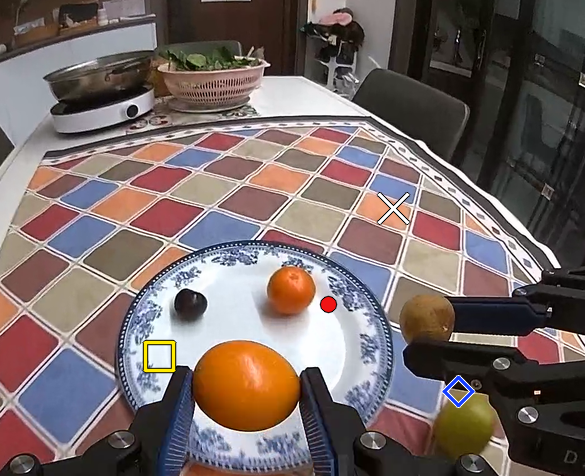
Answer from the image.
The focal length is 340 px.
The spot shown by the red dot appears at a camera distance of 30 cm.
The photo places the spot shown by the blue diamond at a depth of 24 cm.
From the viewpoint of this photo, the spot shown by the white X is 45 cm away.
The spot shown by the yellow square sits 23 cm from the camera.
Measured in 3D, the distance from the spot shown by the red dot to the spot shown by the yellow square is 15 cm.
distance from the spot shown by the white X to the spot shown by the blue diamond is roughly 27 cm
